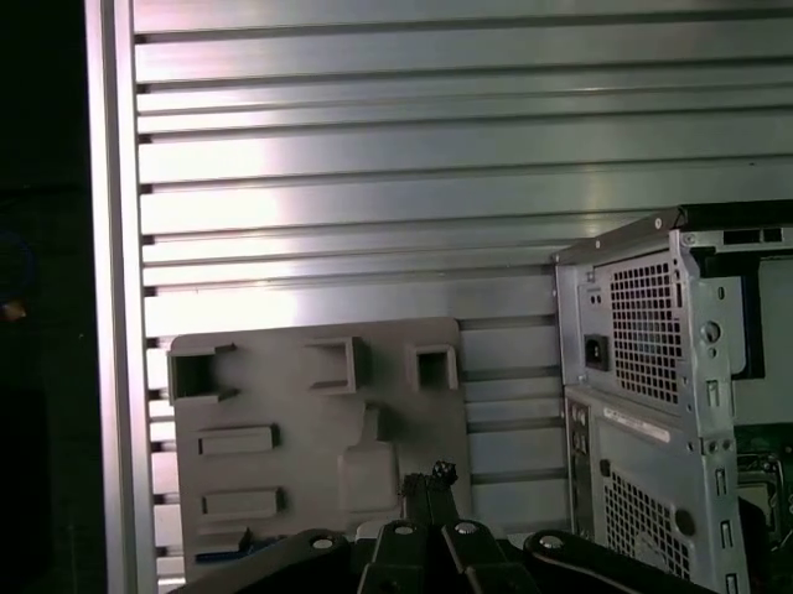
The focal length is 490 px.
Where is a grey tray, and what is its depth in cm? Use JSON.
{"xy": [311, 422], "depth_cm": 36.7}
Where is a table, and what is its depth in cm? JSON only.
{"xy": [373, 162], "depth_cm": 38.2}
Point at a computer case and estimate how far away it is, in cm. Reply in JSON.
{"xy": [644, 410], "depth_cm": 26.9}
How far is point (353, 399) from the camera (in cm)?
36.9
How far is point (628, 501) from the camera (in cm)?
27.6
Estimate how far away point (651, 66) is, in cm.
39.0
